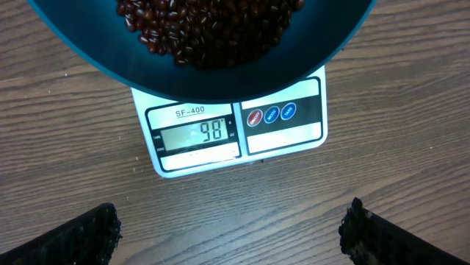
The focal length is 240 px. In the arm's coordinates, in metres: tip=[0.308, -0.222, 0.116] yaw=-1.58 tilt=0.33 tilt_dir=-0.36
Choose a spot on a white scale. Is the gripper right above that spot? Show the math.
White scale: at (283, 136)
Where the gripper would land: (219, 154)
Error right in the image ≈ 0.054 m
Error up in the image ≈ 0.015 m
Image right, in the arm's axes = (cos(yaw), sin(yaw)) = (cos(-1.58), sin(-1.58)) = (-0.009, -1.000)
Image up, in the arm's axes = (-sin(yaw), cos(yaw)) = (1.000, -0.009)
Move = error right × image right + error up × image up = 0.054 × (-0.009, -1.000) + 0.015 × (1.000, -0.009) = (0.015, -0.054) m
New position = tip + move = (0.308, -0.222) + (0.015, -0.054) = (0.323, -0.276) m
Length of the move = √(0.015² + (-0.054)²) = 0.056 m
Lined up (within 0.02 m)? 0.056 ≥ 0.02, so no
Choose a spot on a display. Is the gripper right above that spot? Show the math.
Display: at (195, 134)
Where the gripper would land: (219, 154)
Error right in the image ≈ -0.019 m
Error up in the image ≈ 0.018 m
Image right, in the arm's axes = (cos(yaw), sin(yaw)) = (cos(-1.58), sin(-1.58)) = (-0.009, -1.000)
Image up, in the arm's axes = (-sin(yaw), cos(yaw)) = (1.000, -0.009)
Move = error right × image right + error up × image up = -0.019 × (-0.009, -1.000) + 0.018 × (1.000, -0.009) = (0.018, 0.019) m
New position = tip + move = (0.308, -0.222) + (0.018, 0.019) = (0.326, -0.203) m
Length of the move = √(0.018² + 0.019²) = 0.026 m
Lined up (within 0.02 m)? 0.026 ≥ 0.02, so no
